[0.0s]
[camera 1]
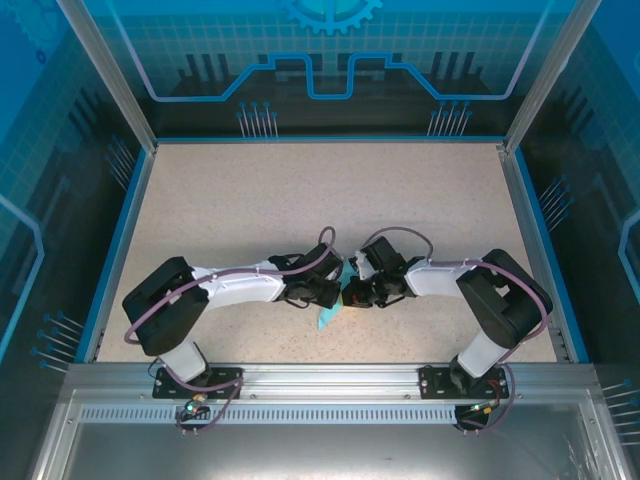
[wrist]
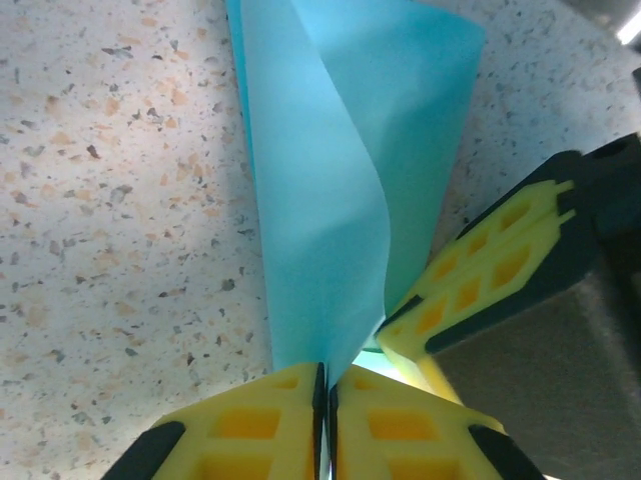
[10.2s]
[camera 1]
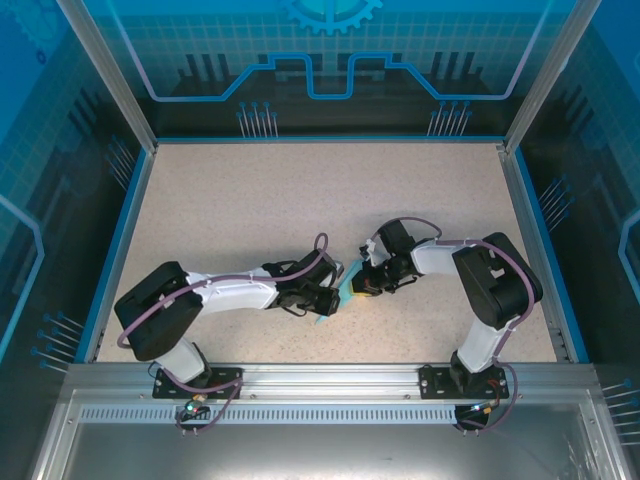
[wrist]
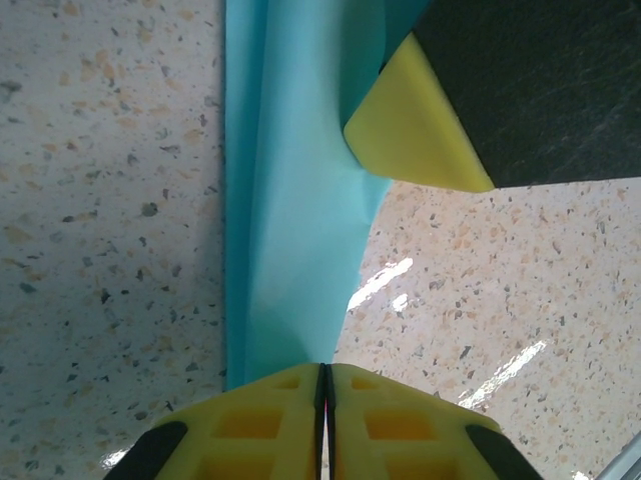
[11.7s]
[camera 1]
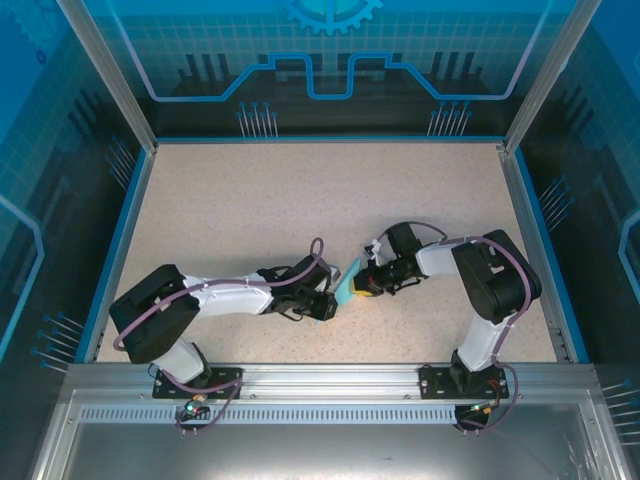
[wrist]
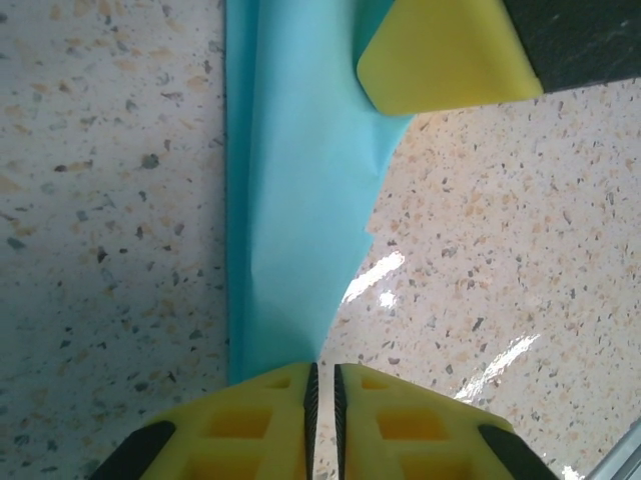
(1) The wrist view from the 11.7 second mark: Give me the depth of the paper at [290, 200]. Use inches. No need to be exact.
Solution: Approximately 4 inches.
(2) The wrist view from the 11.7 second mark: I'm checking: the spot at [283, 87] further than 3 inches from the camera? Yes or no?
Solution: Yes.
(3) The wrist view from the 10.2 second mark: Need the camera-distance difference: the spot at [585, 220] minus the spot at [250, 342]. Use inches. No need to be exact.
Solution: Approximately 2 inches.
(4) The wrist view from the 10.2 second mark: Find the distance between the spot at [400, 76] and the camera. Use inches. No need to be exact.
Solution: Approximately 3 inches.
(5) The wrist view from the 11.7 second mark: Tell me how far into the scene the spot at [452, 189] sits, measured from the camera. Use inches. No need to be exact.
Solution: Approximately 5 inches.
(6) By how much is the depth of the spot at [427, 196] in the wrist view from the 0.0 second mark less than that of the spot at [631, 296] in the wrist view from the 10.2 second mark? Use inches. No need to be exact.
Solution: 2 inches.
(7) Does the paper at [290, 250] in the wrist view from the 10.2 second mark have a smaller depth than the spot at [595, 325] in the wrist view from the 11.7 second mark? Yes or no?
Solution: Yes.
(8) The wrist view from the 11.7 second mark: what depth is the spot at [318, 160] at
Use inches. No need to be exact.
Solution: Approximately 4 inches.
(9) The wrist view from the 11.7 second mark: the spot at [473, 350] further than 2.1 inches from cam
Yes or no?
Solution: Yes.
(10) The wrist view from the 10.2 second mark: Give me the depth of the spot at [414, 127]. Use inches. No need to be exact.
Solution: Approximately 3 inches.
